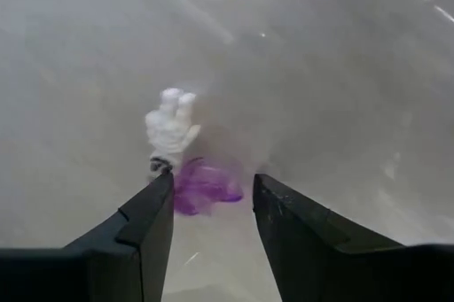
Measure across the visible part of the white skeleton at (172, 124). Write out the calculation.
True size ≈ 2.9 cm
Edges: (169, 88), (177, 166)
Apparent size = √((177 − 169)² + (166 − 88)²) = 78 px
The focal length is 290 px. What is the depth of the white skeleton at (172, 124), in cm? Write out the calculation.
Distance = focal length × true size / apparent size = 290 × 2.9 / 78 = 10.8 cm
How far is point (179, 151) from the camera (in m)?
0.106
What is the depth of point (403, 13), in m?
0.075
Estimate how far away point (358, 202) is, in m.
0.097
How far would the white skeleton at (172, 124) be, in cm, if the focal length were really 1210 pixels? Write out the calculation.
Distance = focal length × true size / apparent size = 1210 × 2.9 / 78 = 45.0 cm
